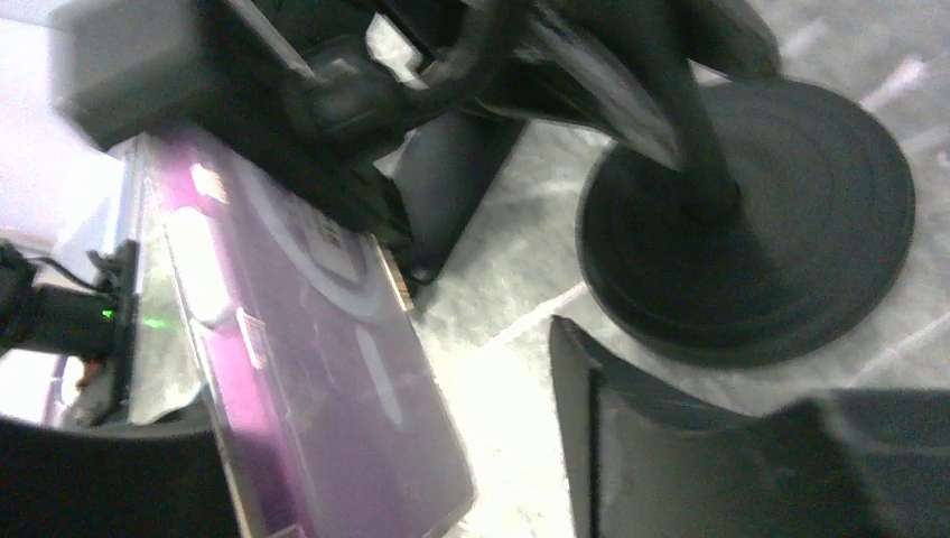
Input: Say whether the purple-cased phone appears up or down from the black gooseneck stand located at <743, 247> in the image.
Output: Down
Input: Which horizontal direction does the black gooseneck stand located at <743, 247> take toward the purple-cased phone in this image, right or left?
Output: Left
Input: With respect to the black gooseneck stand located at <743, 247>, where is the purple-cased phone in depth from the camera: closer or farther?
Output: Closer
